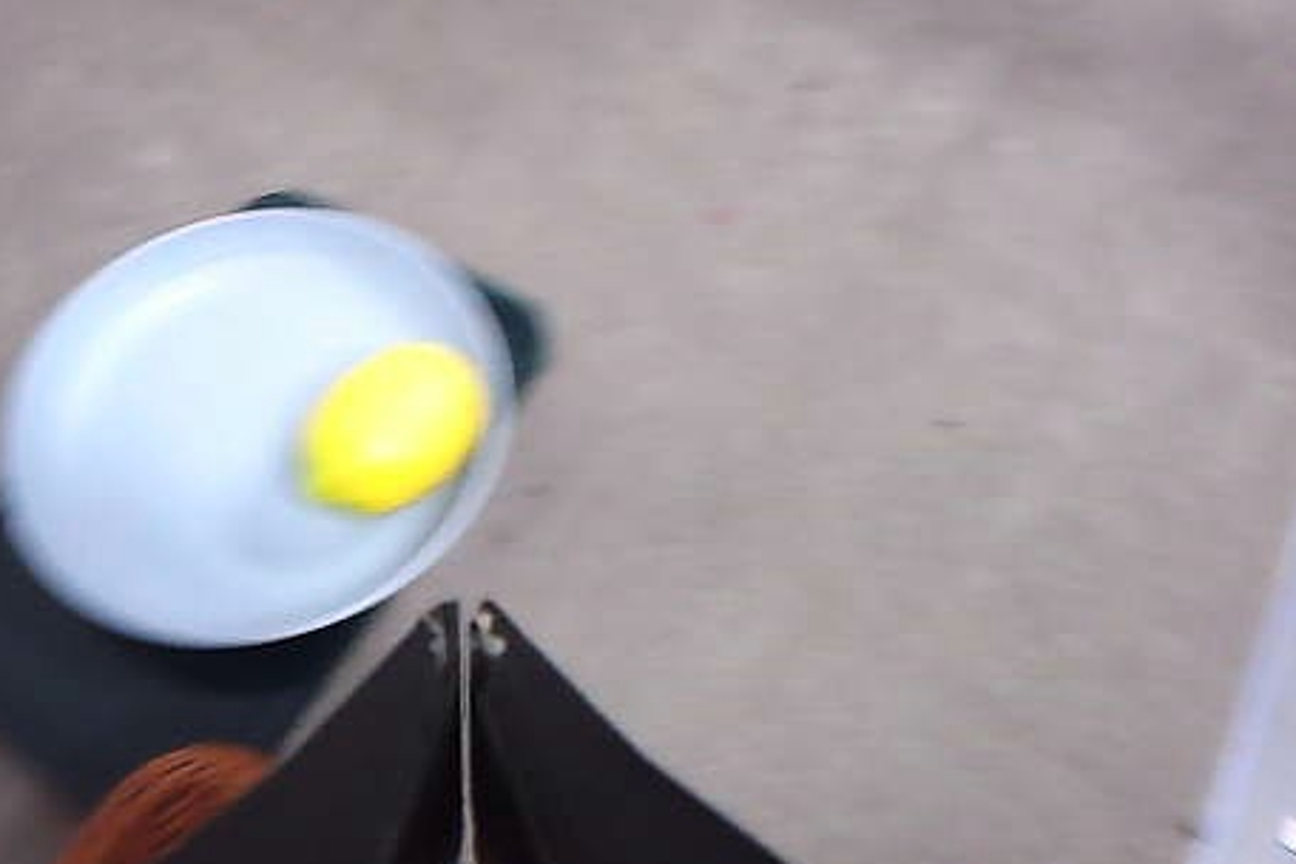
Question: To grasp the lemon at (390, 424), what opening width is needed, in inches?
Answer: About 2.2 inches, judging by the image.

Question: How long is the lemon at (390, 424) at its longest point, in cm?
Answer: Roughly 8.5 centimetres at its longest.

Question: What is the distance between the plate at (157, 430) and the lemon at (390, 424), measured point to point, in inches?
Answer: Roughly 4.8 inches.

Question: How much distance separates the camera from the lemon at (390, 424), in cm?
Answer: Somewhere near 48.3 centimetres.

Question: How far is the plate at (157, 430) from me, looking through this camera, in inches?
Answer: Its depth is about 21.5 inches.

